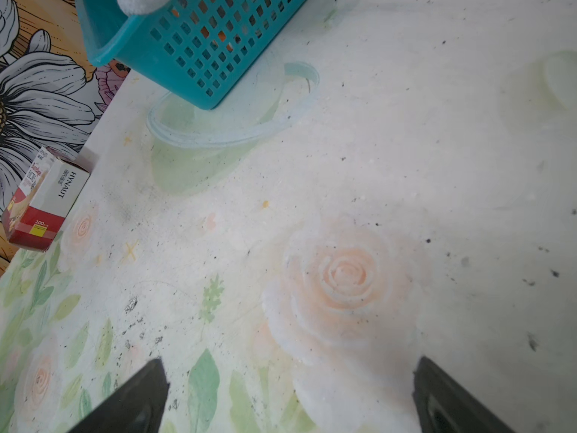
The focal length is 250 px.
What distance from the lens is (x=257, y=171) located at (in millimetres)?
225

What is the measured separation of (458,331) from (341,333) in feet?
0.191

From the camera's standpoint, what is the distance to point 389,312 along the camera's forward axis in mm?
137

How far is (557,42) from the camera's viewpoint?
145mm

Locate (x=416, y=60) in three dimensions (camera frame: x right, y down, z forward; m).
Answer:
(0.092, -0.104, 0.185)

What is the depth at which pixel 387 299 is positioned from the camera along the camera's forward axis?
0.456 ft

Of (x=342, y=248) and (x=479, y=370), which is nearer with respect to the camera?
(x=479, y=370)

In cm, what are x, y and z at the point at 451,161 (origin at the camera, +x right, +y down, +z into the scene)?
(9.6, -3.0, 14.9)

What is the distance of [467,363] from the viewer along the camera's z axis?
114mm

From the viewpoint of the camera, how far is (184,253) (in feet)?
0.770

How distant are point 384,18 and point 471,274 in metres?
0.201

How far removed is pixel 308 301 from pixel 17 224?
458 mm

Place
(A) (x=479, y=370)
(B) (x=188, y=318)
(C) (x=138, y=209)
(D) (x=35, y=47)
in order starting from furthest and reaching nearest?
(D) (x=35, y=47) > (C) (x=138, y=209) > (B) (x=188, y=318) > (A) (x=479, y=370)

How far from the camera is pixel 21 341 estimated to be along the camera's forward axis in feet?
1.105

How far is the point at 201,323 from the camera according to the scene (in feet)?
0.645

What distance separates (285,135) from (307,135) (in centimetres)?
2.2

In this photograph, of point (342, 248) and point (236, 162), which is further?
point (236, 162)
